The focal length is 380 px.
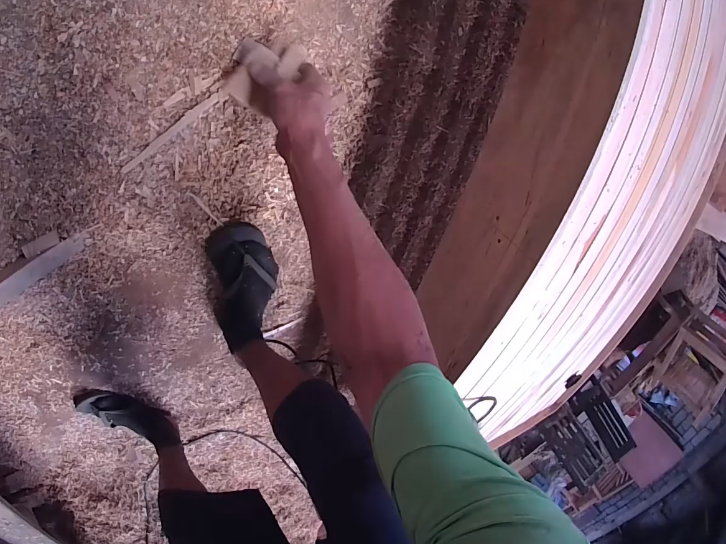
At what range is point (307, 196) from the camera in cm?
38.8

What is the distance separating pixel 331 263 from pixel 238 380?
2.279 ft

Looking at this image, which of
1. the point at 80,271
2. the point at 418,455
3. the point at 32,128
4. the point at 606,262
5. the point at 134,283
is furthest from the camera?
the point at 606,262

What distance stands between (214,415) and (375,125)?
0.858 metres

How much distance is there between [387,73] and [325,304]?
42.3cm

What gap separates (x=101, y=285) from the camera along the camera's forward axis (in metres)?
0.537

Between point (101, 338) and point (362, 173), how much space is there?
1.962 feet

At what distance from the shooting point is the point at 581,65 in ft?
1.030

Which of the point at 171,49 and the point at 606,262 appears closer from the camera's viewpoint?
the point at 171,49

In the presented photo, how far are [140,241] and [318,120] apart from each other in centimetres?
36.9

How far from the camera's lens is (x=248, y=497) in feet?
2.062

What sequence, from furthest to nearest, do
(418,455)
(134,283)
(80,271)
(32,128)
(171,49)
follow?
(134,283) > (80,271) > (171,49) > (32,128) > (418,455)

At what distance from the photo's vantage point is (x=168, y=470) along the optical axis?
67.9 centimetres

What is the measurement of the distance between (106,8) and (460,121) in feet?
2.193

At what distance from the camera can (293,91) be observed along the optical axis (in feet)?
1.267

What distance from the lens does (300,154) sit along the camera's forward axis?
14.98 inches

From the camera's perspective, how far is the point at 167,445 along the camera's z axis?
745 mm

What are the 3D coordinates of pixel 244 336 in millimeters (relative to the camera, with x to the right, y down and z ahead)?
(-221, 124, 690)

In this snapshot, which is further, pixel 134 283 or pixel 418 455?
pixel 134 283

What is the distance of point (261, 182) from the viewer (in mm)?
602

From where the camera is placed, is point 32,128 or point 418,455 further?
point 32,128

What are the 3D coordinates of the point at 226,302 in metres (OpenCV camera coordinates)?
(-0.252, 0.059, 0.677)

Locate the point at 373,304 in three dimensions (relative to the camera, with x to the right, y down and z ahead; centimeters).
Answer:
(0.9, 2.9, 34.7)
